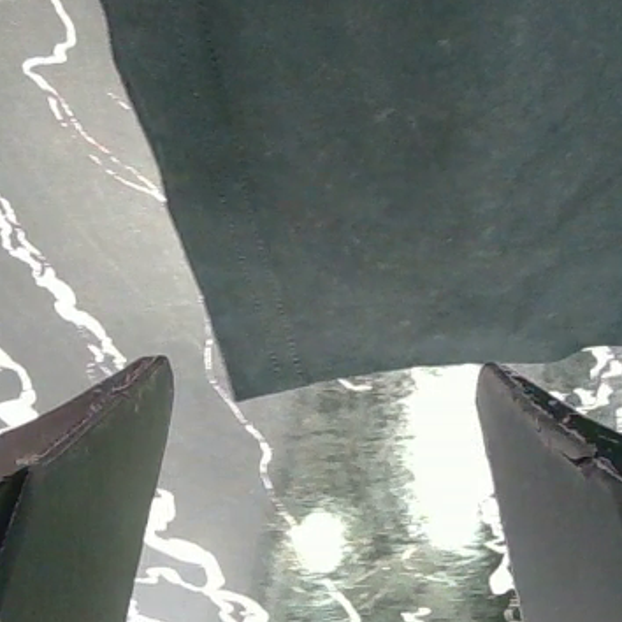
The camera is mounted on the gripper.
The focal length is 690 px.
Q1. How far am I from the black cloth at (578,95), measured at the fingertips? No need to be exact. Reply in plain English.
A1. Around 9 cm, I'd say.

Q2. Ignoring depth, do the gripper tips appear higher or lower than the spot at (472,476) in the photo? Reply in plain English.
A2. The gripper tips are higher in the photo.

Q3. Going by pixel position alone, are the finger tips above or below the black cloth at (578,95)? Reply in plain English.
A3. The finger tips appear below the black cloth at (578,95) in the image.

